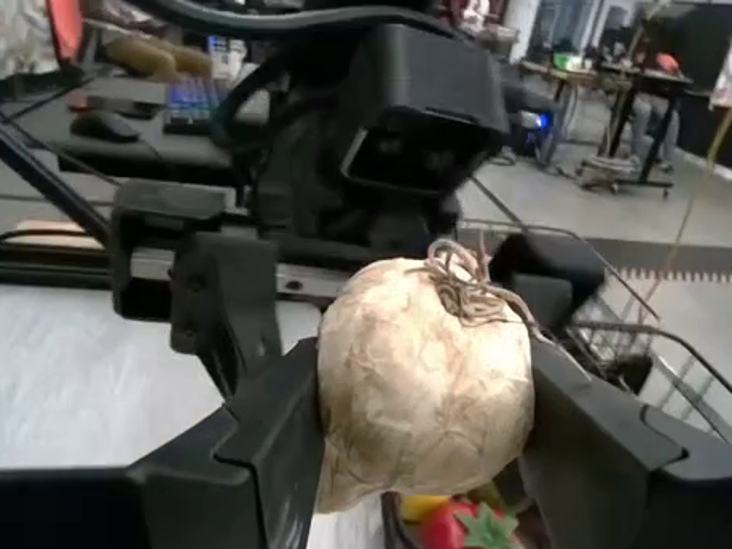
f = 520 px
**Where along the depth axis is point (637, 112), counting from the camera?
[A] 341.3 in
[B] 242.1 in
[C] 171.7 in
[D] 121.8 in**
C

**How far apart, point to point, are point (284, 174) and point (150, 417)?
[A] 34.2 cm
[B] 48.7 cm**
A

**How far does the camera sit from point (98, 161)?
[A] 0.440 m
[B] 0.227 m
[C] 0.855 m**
C

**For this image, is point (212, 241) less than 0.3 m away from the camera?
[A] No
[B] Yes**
B

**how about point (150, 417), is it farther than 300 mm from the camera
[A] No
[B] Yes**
B

